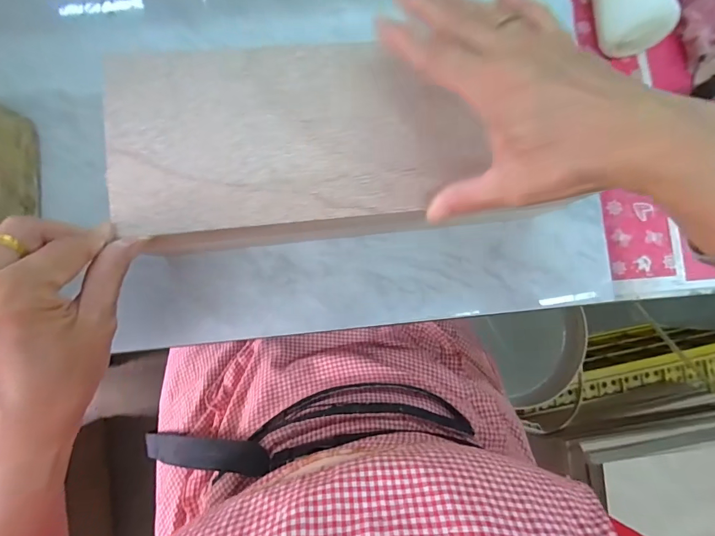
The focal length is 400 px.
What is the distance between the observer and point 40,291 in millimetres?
200

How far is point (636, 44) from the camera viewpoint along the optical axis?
0.40 metres

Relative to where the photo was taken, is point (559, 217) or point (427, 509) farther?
point (559, 217)

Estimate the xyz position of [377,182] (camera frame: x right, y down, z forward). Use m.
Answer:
(0.014, -0.059, 0.281)

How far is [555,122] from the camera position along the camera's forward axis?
0.687 ft

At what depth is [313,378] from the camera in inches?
15.09

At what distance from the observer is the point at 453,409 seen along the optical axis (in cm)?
35.7

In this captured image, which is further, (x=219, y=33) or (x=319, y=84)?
(x=219, y=33)

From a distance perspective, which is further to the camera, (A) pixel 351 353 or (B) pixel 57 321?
(A) pixel 351 353

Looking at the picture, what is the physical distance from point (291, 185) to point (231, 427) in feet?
0.77

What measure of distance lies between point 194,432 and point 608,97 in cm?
41.4

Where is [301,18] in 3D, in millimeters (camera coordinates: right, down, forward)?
(-53, -234, 380)

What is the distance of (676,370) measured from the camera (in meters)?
0.79

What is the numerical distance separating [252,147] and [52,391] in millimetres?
179

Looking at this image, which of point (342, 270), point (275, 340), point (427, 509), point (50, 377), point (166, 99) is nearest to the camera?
point (427, 509)

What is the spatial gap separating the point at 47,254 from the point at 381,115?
21.8 centimetres

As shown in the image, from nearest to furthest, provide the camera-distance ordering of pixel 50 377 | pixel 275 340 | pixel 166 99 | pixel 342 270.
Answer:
pixel 50 377 < pixel 166 99 < pixel 342 270 < pixel 275 340

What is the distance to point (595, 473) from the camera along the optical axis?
20.45 inches

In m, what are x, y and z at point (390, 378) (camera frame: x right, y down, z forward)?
(0.031, 0.104, 0.380)

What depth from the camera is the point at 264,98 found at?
277 mm

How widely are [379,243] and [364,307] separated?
2.35 inches

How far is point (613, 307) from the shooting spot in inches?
42.73

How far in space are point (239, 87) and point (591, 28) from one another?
384 mm
